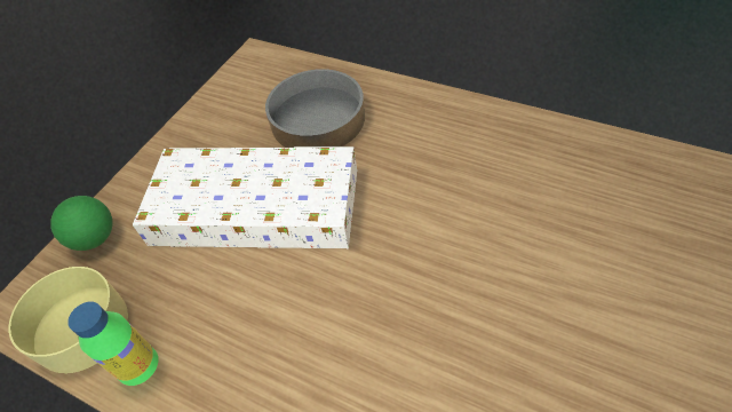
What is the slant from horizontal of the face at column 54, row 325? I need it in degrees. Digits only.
0

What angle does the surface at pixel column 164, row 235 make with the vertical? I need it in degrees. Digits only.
0

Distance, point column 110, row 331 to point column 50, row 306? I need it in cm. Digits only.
18

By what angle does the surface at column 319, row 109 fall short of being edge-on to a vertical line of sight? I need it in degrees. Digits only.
90

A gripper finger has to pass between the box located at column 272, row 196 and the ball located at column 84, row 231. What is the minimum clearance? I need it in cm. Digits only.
4

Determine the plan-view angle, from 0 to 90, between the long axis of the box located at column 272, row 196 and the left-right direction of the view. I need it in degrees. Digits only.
4

